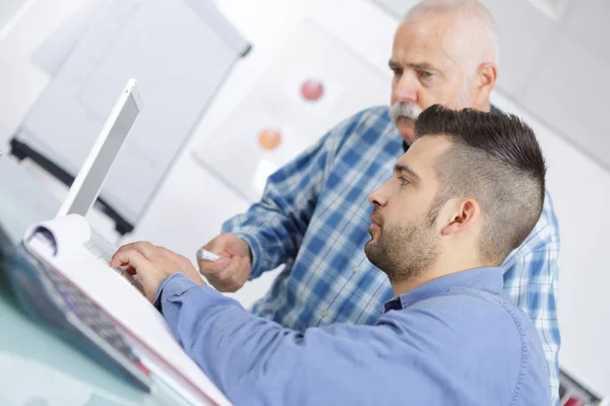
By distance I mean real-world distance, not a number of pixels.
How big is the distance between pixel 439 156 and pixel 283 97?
134cm

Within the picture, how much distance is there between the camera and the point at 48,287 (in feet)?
2.16

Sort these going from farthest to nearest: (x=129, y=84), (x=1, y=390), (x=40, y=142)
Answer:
(x=40, y=142)
(x=129, y=84)
(x=1, y=390)

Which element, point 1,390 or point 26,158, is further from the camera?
point 26,158

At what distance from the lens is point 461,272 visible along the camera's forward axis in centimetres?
87

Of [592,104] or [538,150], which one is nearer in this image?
[538,150]

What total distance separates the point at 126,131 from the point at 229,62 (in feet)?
4.18

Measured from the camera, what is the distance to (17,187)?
112 centimetres

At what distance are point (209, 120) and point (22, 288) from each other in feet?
5.31

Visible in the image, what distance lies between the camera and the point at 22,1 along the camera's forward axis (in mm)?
1986

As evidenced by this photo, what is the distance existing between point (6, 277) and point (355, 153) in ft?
2.77

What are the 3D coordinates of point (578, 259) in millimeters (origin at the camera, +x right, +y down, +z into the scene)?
(833, 172, 2008)

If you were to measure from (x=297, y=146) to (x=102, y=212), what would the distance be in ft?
2.19

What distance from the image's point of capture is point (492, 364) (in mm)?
738

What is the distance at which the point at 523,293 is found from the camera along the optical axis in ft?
3.82

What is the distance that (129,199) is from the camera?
200cm

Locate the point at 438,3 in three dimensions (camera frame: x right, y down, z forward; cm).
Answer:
(27, -41, 135)

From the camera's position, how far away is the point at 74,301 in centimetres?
68

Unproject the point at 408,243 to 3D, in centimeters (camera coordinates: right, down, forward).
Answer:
(14, 6, 91)

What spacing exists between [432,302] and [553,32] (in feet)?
4.43

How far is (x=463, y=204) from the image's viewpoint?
90 centimetres

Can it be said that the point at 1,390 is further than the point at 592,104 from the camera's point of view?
No

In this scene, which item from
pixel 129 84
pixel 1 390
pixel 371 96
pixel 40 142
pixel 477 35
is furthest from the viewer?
pixel 371 96
